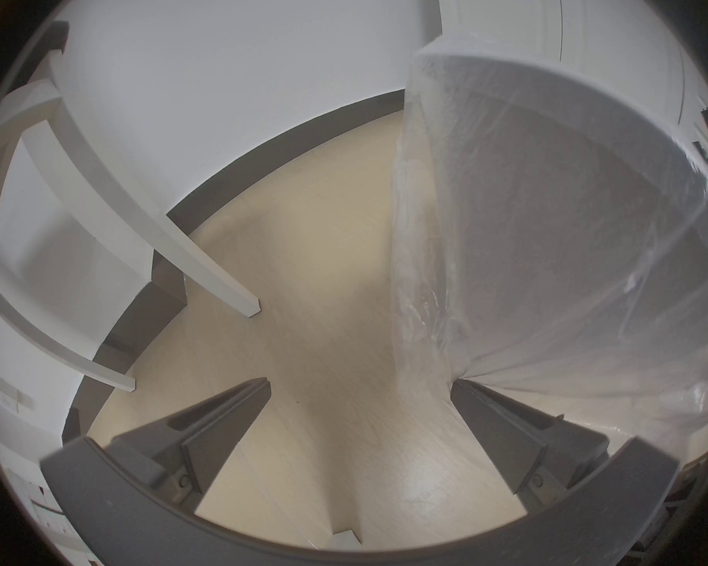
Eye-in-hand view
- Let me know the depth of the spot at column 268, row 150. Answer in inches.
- 20.5 inches
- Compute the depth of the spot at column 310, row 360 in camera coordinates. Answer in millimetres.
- 240 millimetres
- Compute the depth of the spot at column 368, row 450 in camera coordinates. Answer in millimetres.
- 173 millimetres
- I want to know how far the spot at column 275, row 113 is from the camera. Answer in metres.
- 0.460 metres
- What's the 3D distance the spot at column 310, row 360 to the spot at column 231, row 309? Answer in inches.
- 7.0 inches
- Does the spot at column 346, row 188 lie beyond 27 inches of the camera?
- No
